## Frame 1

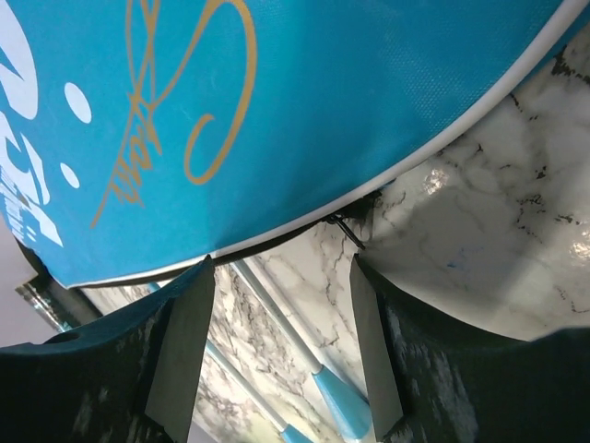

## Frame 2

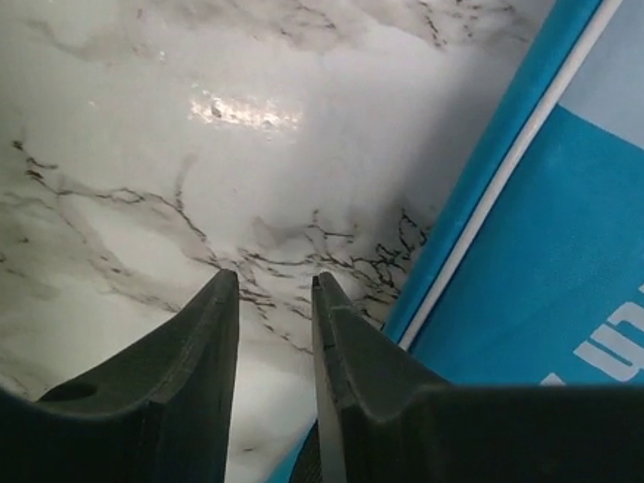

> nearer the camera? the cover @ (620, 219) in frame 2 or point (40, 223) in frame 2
cover @ (620, 219) in frame 2
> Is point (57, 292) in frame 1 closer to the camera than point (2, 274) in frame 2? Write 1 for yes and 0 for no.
0
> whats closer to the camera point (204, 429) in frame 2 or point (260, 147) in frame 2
point (204, 429) in frame 2
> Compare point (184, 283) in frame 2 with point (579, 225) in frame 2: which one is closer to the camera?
point (579, 225) in frame 2
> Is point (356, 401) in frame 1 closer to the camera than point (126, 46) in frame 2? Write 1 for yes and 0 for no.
0
